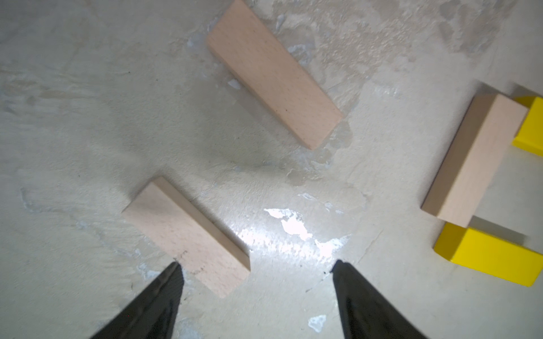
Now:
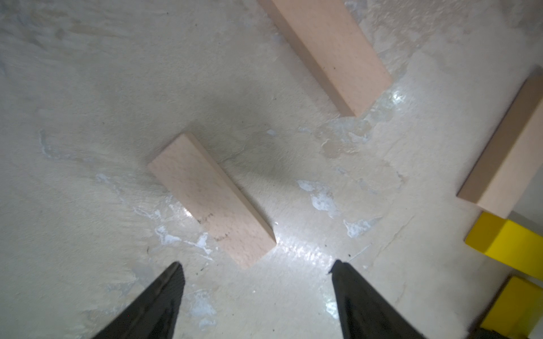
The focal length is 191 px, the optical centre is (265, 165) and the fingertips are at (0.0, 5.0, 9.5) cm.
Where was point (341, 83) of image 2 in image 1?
[294, 122]
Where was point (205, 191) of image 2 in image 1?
[177, 231]
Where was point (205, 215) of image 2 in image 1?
[180, 253]
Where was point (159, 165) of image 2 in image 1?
[133, 212]
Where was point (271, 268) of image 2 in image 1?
[251, 291]
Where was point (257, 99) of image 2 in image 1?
[221, 139]
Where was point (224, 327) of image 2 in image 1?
out of view
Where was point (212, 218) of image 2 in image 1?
[186, 255]
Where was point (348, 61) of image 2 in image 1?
[299, 102]
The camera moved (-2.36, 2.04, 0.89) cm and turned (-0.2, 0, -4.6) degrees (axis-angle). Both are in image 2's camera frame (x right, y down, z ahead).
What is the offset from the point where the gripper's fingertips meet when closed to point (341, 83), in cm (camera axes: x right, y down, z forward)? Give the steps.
Match in image 1: (294, 122)
Lens distortion: small
With the camera's turn undone = (294, 122) rotated by (0.2, 0, 4.6) degrees = (297, 124)
Shift in x = 297 - 341 = -44 px
Pixels from centre = 297 - 265 = 32 px
Depth = (focal length * move right - pixels from centre * move ahead) / shift = (191 * (-2.36) - 32 * 0.89) / (-44) = (-450.76 - 28.48) / (-44) = -479.24 / (-44) = 10.9 cm
Right of the camera ~ 4.4 cm
Down from the camera ~ -4.4 cm
Offset = (right, down, depth) - fingertips = (4.4, -4.4, 10.9) - (0.0, 5.0, 9.5) = (4.4, -9.4, 1.4) cm
Between the fingers? no
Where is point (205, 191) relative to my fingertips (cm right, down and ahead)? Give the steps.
Match in image 1: (177, 231)
Lens distortion: small
With the camera's turn undone = (177, 231) rotated by (0.2, 0, 4.6) degrees = (172, 223)
Shift in x = 172 - 205 = -33 px
Pixels from centre = 172 - 265 = -93 px
Depth = (focal length * move right - pixels from centre * move ahead) / shift = (191 * (-2.36) - (-93) * 0.89) / (-33) = (-450.76 - (-82.77)) / (-33) = -367.99 / (-33) = 11.2 cm
Right of the camera = (x - centre x) * depth / focal length = (205 - 265) * 11.2 / 191 = -3.5 cm
Down from the camera = (y - centre y) * depth / focal length = (191 - 165) * 11.2 / 191 = 1.5 cm
Offset = (right, down, depth) - fingertips = (-3.5, 1.5, 11.2) - (0.0, 5.0, 9.5) = (-3.5, -3.5, 1.7) cm
Between the fingers? no
